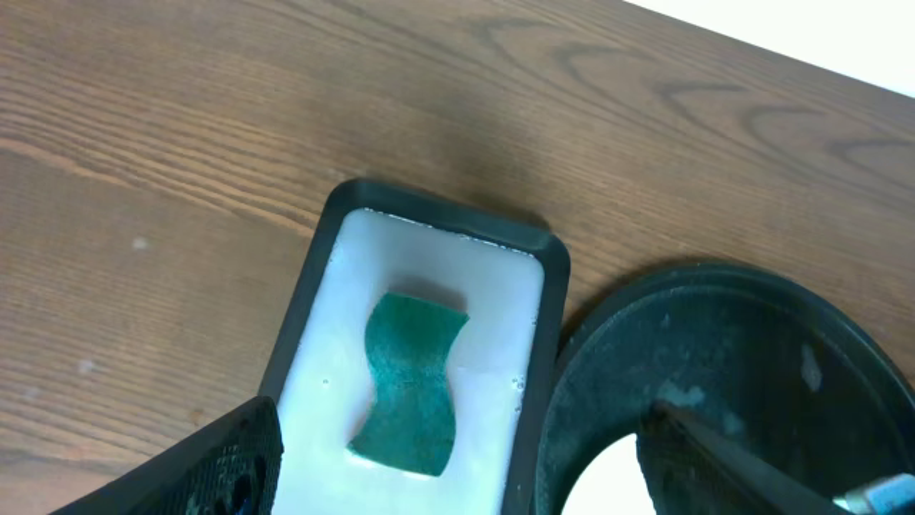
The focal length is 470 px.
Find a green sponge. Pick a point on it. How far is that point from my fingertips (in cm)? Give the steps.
Where the fingertips would meet: pixel (455, 422), depth ≈ 9.5 cm
Green sponge: pixel (405, 438), depth ≈ 30.6 cm
Forward = object depth - fingertip depth = 30.6 - 9.5 = 21.1 cm
Right of the fingertips ≈ -3.5 cm
Down from the fingertips ≈ 8.5 cm
Distance = sqrt(forward^2 + right^2 + down^2) = sqrt(21.1^2 + (-3.5)^2 + 8.5^2) = 23.0 cm
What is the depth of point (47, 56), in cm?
37.7
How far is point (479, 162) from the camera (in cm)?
40.9
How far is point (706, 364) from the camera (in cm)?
38.3
